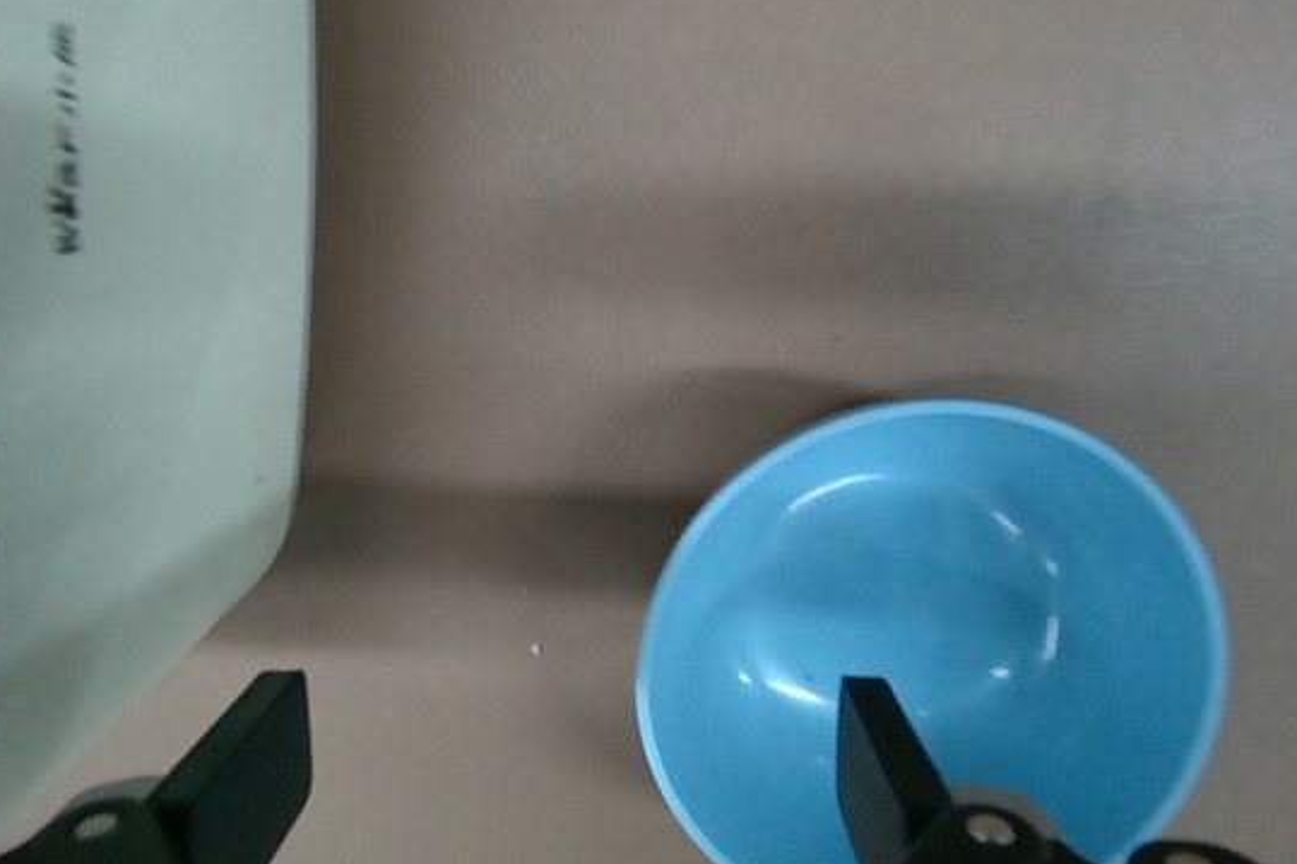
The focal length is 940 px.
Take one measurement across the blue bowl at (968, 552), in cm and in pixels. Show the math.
Actual span ≈ 13.4 cm
Opposite edges: (639, 695), (1219, 600)
Apparent span = √((1219 − 639)² + (695 − 600)²) = 588 px
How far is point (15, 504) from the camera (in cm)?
12.2
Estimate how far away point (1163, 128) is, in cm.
23.9
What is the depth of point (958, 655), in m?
0.256
